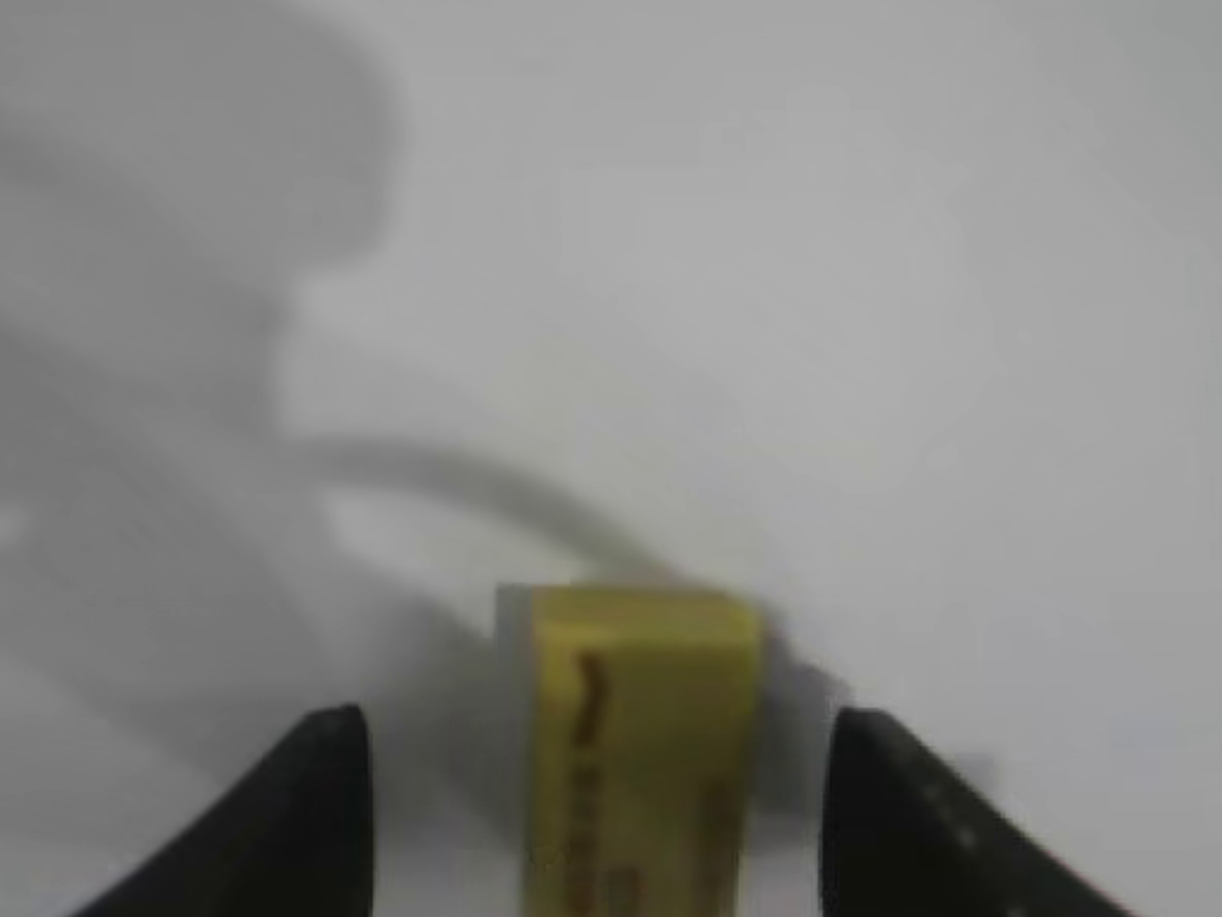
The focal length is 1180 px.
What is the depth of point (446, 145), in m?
0.107
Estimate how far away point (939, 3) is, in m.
0.104
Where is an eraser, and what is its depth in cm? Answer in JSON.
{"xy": [636, 754], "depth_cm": 11.1}
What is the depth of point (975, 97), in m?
0.106
